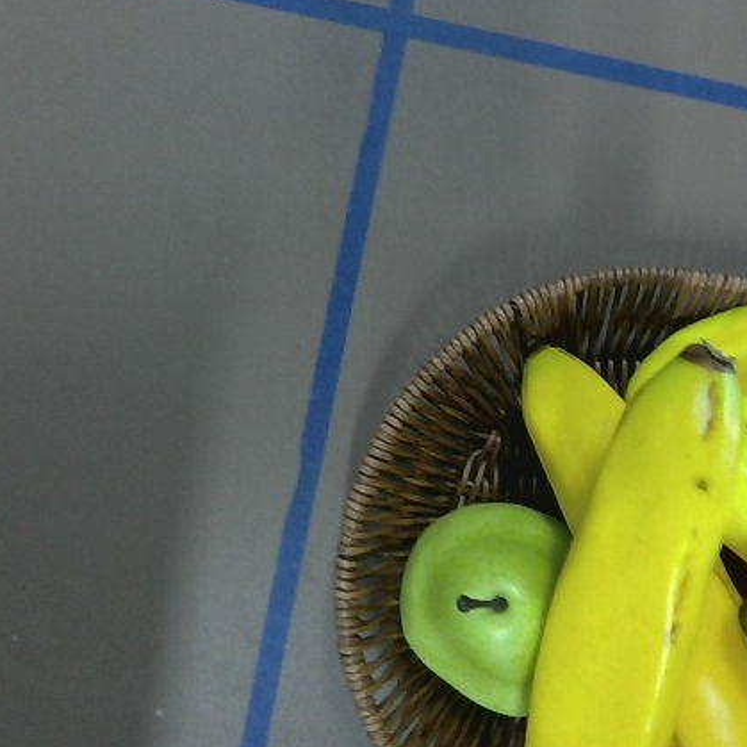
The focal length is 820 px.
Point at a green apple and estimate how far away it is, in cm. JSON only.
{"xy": [484, 567], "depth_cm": 24.9}
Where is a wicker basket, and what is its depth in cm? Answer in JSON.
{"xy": [451, 446], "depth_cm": 29.2}
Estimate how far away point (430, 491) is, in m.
0.29
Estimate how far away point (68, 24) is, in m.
0.30
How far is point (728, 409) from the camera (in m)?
0.21
